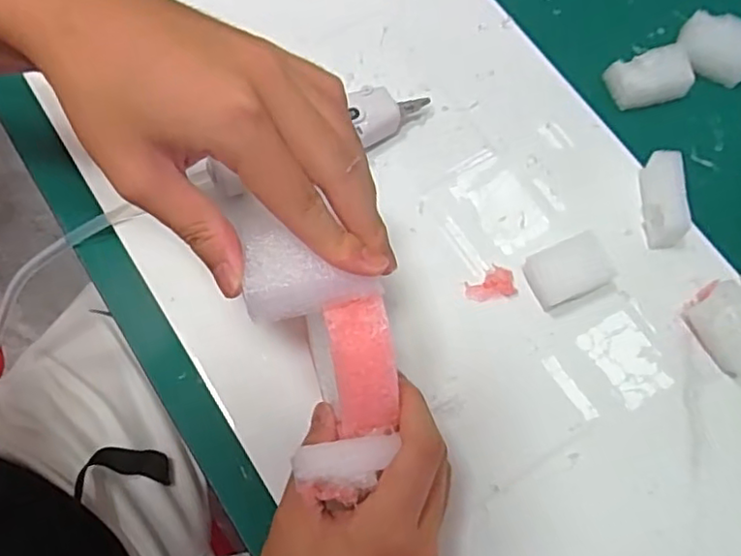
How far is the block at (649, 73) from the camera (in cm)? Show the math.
Opposite edges: (609, 94), (691, 64)
Actual size ~ 5.7 cm
Apparent size = sqrt((691 - 609)**2 + (94 - 64)**2) = 87 px
Focal length ~ 650 px
Distance = focal length * actual size / apparent size = 650 * 5.7 / 87 = 42.6 cm
